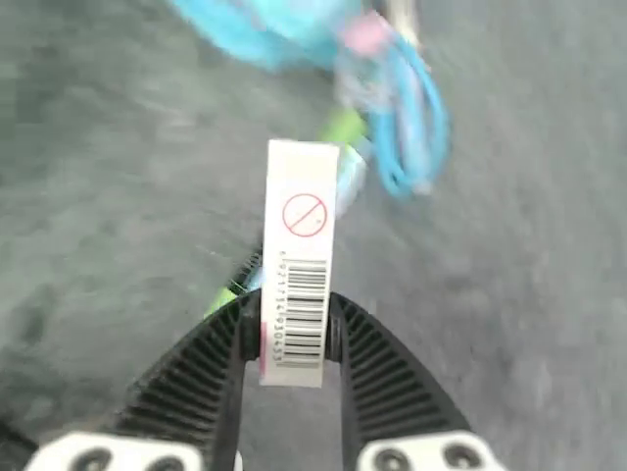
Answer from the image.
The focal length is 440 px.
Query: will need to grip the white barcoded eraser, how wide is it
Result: about 0.7 inches
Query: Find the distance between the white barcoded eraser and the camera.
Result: about 4.6 inches
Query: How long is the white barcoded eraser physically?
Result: about 2.6 inches
